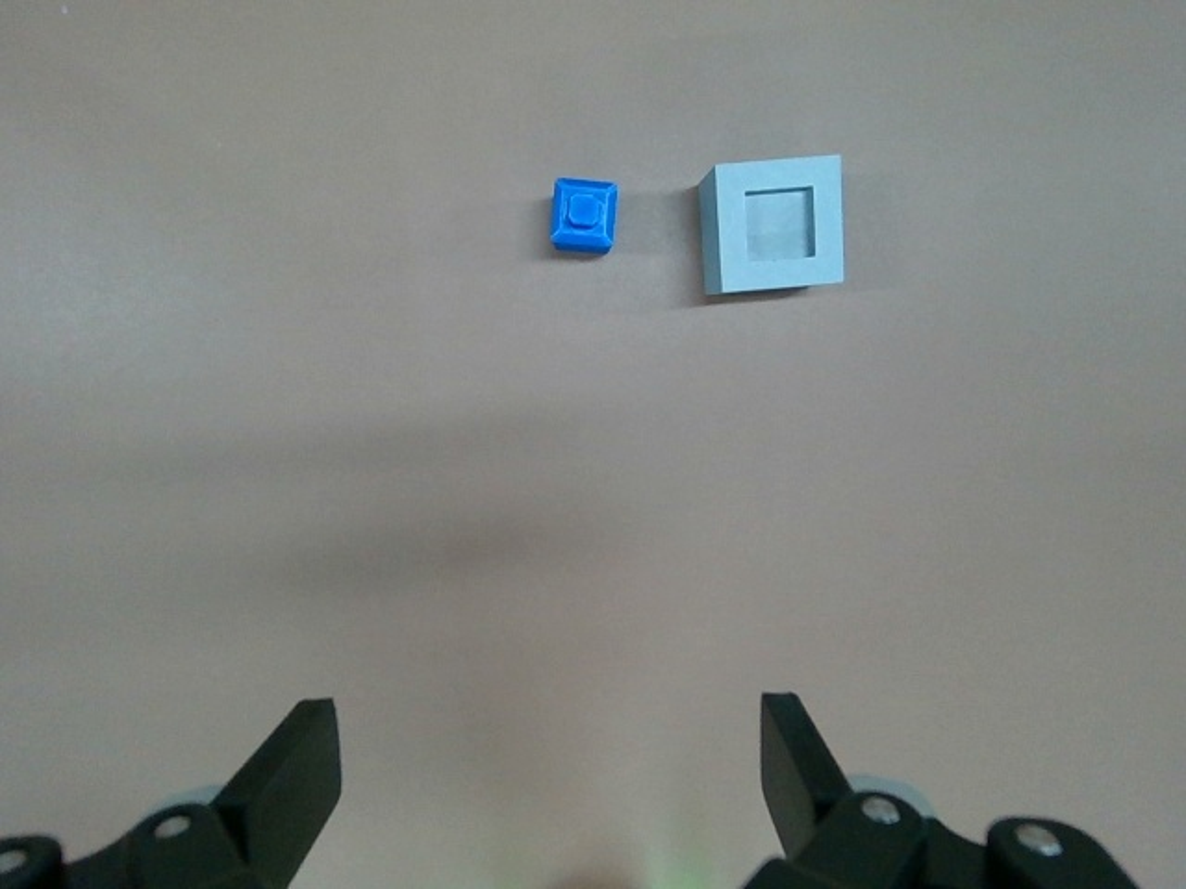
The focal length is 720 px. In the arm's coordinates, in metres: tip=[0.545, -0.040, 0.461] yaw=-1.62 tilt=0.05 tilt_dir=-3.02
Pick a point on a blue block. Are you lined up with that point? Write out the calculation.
Blue block: at (771, 213)
Spot straight below the gripper: (587, 411)
Error right in the picture ≈ 0.140 m
Error up in the picture ≈ 0.151 m
Picture right, in the arm's axes = (cos(yaw), sin(yaw)) = (cos(-1.62), sin(-1.62)) = (-0.049, -0.999)
Picture up, in the arm's axes = (-sin(yaw), cos(yaw)) = (0.999, -0.049)
Move = error right * picture right + error up * picture up = 0.140 * (-0.049, -0.999) + 0.151 * (0.999, -0.049) = (0.144, -0.147) m
Goal = tip + move = (0.545, -0.040) + (0.144, -0.147) = (0.689, -0.187) m
Distance to move = sqrt(0.144^2 + (-0.147)^2) = 0.206 m
Lined up (within 0.02 m)? 0.206 >= 0.02, so no
